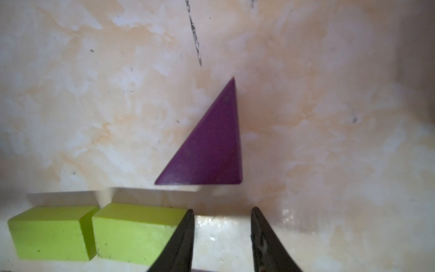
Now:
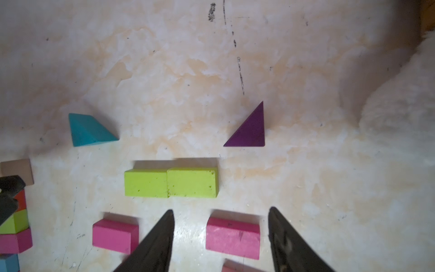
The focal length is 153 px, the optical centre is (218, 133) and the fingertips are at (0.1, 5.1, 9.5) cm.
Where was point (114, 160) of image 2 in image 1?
out of view
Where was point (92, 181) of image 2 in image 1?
out of view
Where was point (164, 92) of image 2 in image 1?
[50, 68]
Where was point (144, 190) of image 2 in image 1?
[48, 250]
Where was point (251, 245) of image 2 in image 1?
out of view
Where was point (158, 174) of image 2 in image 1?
[64, 224]
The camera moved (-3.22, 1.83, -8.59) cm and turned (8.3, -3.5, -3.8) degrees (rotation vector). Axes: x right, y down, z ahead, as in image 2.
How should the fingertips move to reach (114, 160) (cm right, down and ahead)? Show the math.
Match in image 1: out of view, so can't triangulate
Depth by eye ≈ 21.5 cm
Right of the camera ≈ -14.7 cm
Down from the camera ≈ 3.5 cm
Offset = (right, down, depth) - fingertips = (-14.7, 3.5, 21.5) - (0.1, 5.1, 9.5) = (-14.8, -1.6, 12.0) cm
Would closing now pinch that exact spot? no
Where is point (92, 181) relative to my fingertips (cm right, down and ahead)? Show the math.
Match in image 1: out of view, so can't triangulate
Depth by eye ≈ 22.3 cm
Right of the camera ≈ -18.5 cm
Down from the camera ≈ 6.5 cm
Offset = (right, down, depth) - fingertips = (-18.5, 6.5, 22.3) - (0.1, 5.1, 9.5) = (-18.6, 1.4, 12.8) cm
Would closing now pinch that exact spot? no
